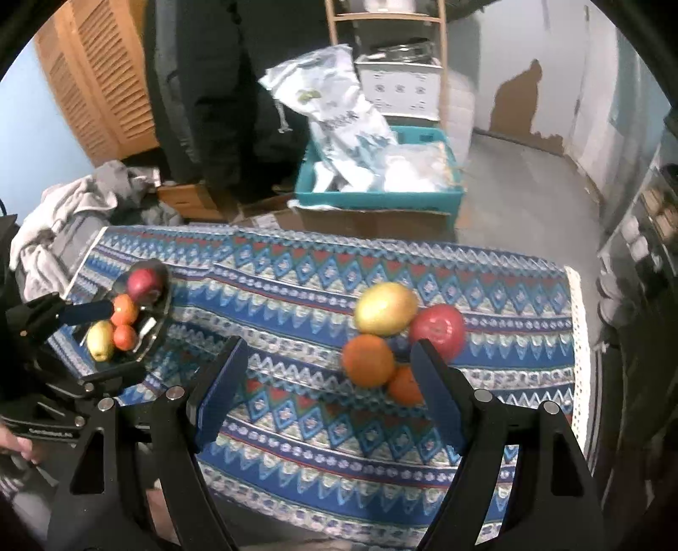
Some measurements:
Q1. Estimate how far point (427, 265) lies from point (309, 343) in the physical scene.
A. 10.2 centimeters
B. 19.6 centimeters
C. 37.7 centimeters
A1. B. 19.6 centimeters

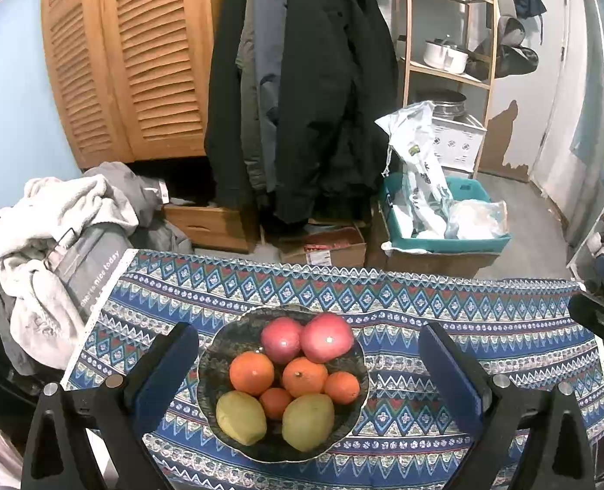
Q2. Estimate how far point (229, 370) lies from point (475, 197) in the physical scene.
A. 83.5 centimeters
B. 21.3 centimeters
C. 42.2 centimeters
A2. A. 83.5 centimeters

